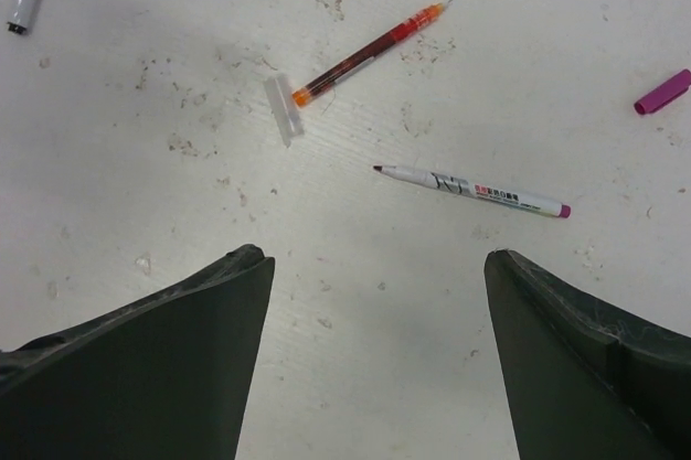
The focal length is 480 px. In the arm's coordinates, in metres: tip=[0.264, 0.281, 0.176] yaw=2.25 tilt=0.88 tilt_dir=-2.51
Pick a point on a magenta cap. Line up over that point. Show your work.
Magenta cap: pixel (663, 92)
Spot straight below the gripper: (364, 223)
Offset right in the picture ≈ 0.204 m
Offset up in the picture ≈ 0.090 m
Picture right, in the arm's axes = (cos(yaw), sin(yaw)) = (cos(2.25), sin(2.25)) = (-0.628, 0.778)
Picture up, in the arm's axes = (-sin(yaw), cos(yaw)) = (-0.778, -0.628)
Move = offset right × picture right + offset up × picture up = 0.204 × (-0.628, 0.778) + 0.090 × (-0.778, -0.628) = (-0.198, 0.102) m
New position = tip + move = (0.264, 0.281) + (-0.198, 0.102) = (0.066, 0.383) m
Length of the move = √((-0.198)² + 0.102²) = 0.223 m
Lined up already (within 0.02 m)? 0.223 ≥ 0.02, so no
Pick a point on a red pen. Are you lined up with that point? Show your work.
Red pen: pixel (369, 52)
Spot straight below the gripper: (364, 223)
Offset right in the picture ≈ 0.002 m
Offset up in the picture ≈ 0.111 m
Picture right, in the arm's axes = (cos(yaw), sin(yaw)) = (cos(2.25), sin(2.25)) = (-0.628, 0.778)
Picture up, in the arm's axes = (-sin(yaw), cos(yaw)) = (-0.778, -0.628)
Move = offset right × picture right + offset up × picture up = 0.002 × (-0.628, 0.778) + 0.111 × (-0.778, -0.628) = (-0.088, -0.068) m
New position = tip + move = (0.264, 0.281) + (-0.088, -0.068) = (0.176, 0.213) m
Length of the move = √((-0.088)² + (-0.068)²) = 0.111 m
Lined up (within 0.02 m)? 0.111 ≥ 0.02, so no
